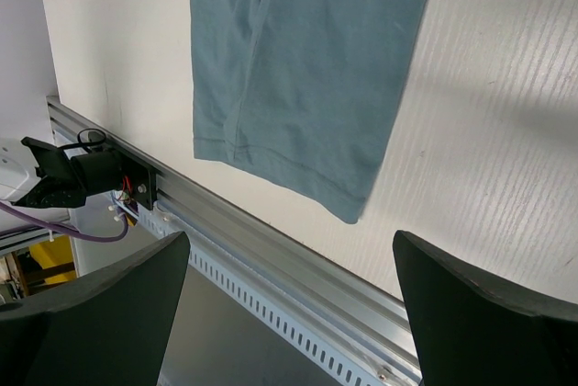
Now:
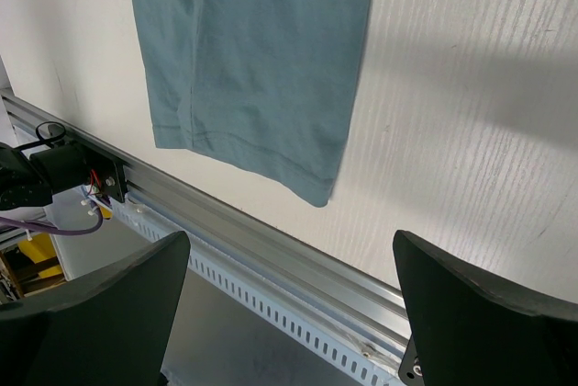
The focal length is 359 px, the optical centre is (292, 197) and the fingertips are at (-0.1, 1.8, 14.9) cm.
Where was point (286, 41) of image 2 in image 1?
[334, 68]
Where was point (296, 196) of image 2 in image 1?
[328, 212]
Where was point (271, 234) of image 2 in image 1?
[295, 249]
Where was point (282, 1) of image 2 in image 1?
[334, 32]
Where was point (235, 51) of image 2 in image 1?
[285, 73]
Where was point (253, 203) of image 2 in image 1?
[283, 218]
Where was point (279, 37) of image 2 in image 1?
[328, 64]
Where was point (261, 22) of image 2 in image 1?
[313, 50]
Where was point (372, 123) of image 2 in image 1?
[408, 148]
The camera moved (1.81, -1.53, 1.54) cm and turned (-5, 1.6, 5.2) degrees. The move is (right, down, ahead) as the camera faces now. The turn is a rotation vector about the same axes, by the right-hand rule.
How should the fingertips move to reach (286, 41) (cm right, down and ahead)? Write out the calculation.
Match in image 1: (334, 68)
Lens distortion: small
Without the rotation = (334, 68) rotated by (5, -1.6, -5.2) degrees = (312, 29)
Shift in x = 312 - 286 = 26 px
Pixels from centre = 312 - 292 = 20 px
Depth = (focal length * move right - pixels from centre * move ahead) / shift = (359 * 1.81 - 20 * 1.54) / 26 = (649.79 - 30.8) / 26 = 618.99 / 26 = 23.8 cm
Right of the camera = (x - centre x) * depth / focal length = (286 - 292) * 23.8 / 359 = -0.4 cm
Down from the camera = (y - centre y) * depth / focal length = (41 - 197) * 23.8 / 359 = -10.3 cm
From the fingertips = (right, down, depth) - fingertips = (-0.4, -10.3, 23.8) - (-0.1, 1.8, 14.9) = (-0.3, -12.1, 8.9) cm
Between the fingers? no
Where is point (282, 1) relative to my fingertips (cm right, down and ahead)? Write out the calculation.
Match in image 1: (334, 32)
Lens distortion: small
Without the rotation = (334, 32) rotated by (5, -1.6, -5.2) degrees = (308, -10)
Shift in x = 308 - 282 = 26 px
Pixels from centre = 308 - 292 = 16 px
Depth = (focal length * move right - pixels from centre * move ahead) / shift = (359 * 1.81 - 16 * 1.54) / 26 = (649.79 - 24.64) / 26 = 625.15 / 26 = 24.0 cm
Right of the camera = (x - centre x) * depth / focal length = (282 - 292) * 24.0 / 359 = -0.7 cm
Down from the camera = (y - centre y) * depth / focal length = (1 - 197) * 24.0 / 359 = -13.1 cm
From the fingertips = (right, down, depth) - fingertips = (-0.7, -13.1, 24.0) - (-0.1, 1.8, 14.9) = (-0.6, -14.9, 9.1) cm
Between the fingers? no
